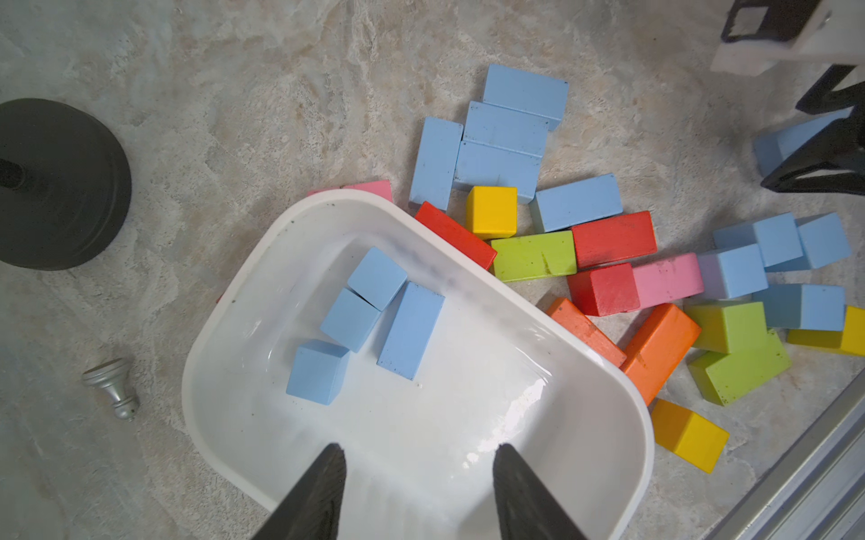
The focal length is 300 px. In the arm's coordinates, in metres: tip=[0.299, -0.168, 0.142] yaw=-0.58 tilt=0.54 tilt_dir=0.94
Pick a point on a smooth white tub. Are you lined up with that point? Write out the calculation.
Smooth white tub: pixel (224, 421)
Spot straight below the gripper: (415, 374)
Offset right in the image ≈ -0.109 m
Offset up in the image ≈ -0.018 m
Image right, in the arm's axes = (cos(yaw), sin(yaw)) = (cos(-0.58), sin(-0.58)) = (0.836, -0.548)
Image up, in the arm's axes = (-sin(yaw), cos(yaw)) = (0.548, 0.836)
Move = offset right × image right + offset up × image up = -0.109 × (0.836, -0.548) + (-0.018) × (0.548, 0.836) = (-0.101, 0.045) m
Goal = tip + move = (0.299, -0.168) + (-0.101, 0.045) = (0.198, -0.123) m
Length of the move = √((-0.101)² + 0.045²) = 0.111 m
Lined up (within 0.02 m)? 0.111 ≥ 0.02, so no
